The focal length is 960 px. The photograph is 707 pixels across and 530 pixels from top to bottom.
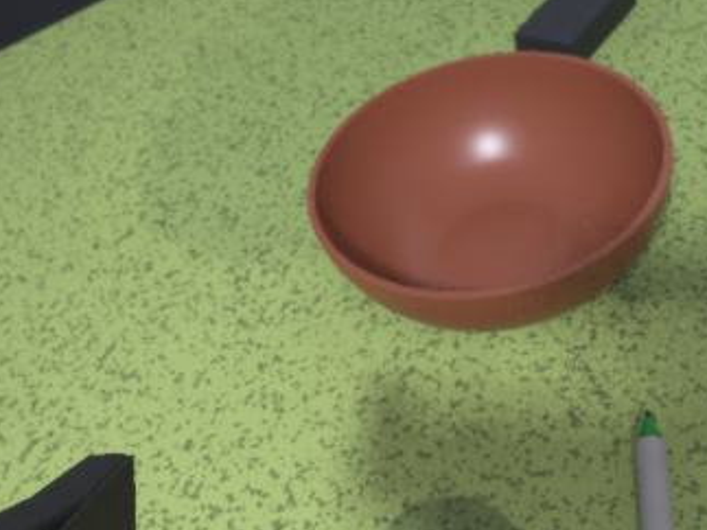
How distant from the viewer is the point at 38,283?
1.460 feet

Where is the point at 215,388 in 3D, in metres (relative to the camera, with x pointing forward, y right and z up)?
(0.373, -0.052, -0.047)

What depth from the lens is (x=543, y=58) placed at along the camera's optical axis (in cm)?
38.1

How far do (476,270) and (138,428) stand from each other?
0.462 ft

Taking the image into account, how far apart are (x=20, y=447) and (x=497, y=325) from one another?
0.628 feet

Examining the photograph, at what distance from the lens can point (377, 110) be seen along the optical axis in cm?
39.2

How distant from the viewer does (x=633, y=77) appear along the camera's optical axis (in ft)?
1.430

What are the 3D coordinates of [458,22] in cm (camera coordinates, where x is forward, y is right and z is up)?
(50.5, 5.6, 12.9)

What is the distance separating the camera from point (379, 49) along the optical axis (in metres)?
0.507

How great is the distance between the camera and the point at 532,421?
32.6 cm

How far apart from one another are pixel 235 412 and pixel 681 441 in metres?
0.158

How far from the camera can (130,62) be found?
56.5 centimetres

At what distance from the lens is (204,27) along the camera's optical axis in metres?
0.572
